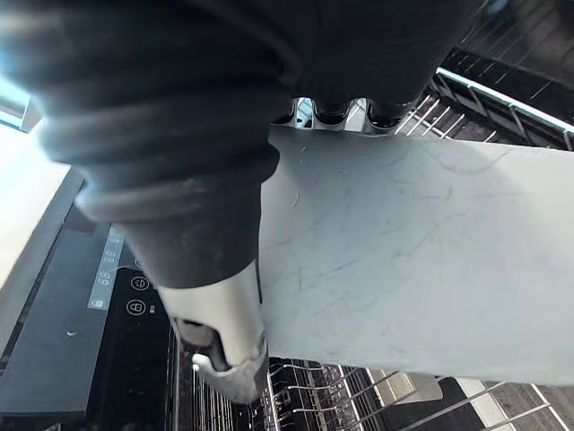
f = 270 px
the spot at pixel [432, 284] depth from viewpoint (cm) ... 9.0
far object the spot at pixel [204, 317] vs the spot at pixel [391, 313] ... spot at pixel [391, 313]
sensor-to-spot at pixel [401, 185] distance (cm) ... 9.3
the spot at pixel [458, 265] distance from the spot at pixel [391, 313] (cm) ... 2.8
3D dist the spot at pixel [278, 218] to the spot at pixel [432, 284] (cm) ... 5.6
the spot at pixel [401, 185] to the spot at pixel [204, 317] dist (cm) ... 7.5
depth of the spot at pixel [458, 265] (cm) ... 9.1
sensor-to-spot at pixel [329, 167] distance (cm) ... 9.6
